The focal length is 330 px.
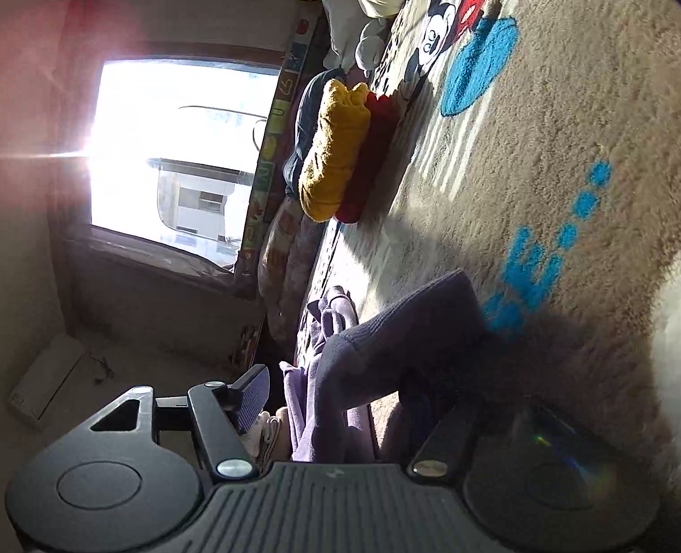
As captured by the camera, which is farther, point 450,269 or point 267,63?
point 267,63

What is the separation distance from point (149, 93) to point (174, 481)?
2.250 meters

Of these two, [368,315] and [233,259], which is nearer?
[368,315]

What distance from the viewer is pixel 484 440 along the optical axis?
0.063 metres

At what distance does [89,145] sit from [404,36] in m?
2.177

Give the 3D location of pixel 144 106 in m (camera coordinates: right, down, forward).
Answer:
(-1.200, -1.078, 1.623)

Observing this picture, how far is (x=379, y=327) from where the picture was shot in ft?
0.391

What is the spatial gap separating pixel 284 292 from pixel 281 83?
3.595 feet

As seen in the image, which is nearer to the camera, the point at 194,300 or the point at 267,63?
the point at 267,63

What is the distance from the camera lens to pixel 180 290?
2.144m

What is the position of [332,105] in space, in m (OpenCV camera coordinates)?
(-0.009, -0.228, 0.404)

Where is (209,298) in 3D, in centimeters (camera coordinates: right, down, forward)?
(-90.2, 14.9, 219.1)

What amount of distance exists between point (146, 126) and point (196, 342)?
1.620 metres

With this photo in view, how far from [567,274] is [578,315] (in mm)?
15

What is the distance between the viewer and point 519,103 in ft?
0.440

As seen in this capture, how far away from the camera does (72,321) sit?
2207 millimetres

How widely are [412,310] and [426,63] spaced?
0.359m

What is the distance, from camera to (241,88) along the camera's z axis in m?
1.627

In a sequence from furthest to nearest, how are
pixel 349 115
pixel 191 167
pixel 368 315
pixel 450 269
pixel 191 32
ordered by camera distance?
pixel 191 167, pixel 191 32, pixel 349 115, pixel 368 315, pixel 450 269

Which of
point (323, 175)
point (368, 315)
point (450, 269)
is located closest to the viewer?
point (450, 269)

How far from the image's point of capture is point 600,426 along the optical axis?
63 millimetres

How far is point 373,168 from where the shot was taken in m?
0.465

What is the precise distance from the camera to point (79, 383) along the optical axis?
1873 millimetres
